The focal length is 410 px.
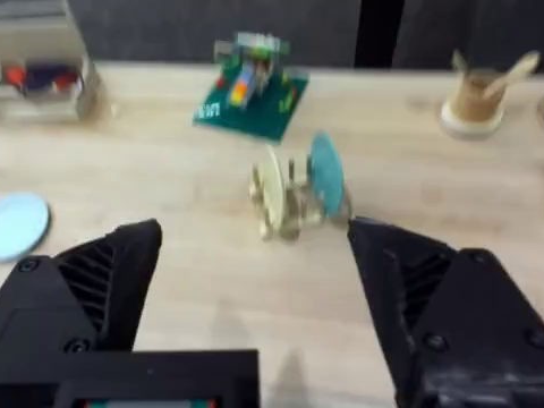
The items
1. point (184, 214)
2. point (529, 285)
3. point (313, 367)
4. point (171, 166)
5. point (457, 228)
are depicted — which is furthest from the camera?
point (171, 166)

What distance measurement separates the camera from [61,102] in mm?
720

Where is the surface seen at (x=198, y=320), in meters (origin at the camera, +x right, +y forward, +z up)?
(-0.094, 0.528, -0.149)

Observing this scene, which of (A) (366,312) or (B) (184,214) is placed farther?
(B) (184,214)

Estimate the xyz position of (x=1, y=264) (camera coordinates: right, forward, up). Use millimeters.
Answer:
(-395, 588, -89)

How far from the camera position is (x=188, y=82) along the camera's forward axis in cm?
76.0

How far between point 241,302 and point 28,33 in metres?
0.599

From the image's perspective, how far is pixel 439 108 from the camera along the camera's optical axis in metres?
0.686

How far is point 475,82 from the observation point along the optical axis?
0.618m

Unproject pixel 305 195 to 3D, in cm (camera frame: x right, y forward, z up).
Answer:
(4.8, 61.1, 1.3)

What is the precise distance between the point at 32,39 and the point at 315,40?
1.398 meters

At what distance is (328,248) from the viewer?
0.568m

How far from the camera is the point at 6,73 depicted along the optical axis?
2.458ft

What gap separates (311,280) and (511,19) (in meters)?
1.495

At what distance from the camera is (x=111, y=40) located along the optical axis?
6.720ft

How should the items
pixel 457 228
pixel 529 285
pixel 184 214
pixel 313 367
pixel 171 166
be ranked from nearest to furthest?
pixel 313 367 < pixel 529 285 < pixel 457 228 < pixel 184 214 < pixel 171 166

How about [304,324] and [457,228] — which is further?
[457,228]

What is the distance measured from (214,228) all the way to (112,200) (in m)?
0.174

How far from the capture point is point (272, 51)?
639mm

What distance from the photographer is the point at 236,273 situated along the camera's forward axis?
1.829 feet

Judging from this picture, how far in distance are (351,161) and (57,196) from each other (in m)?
0.466

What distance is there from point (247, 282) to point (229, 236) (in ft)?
0.244

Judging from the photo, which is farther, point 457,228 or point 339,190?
point 457,228
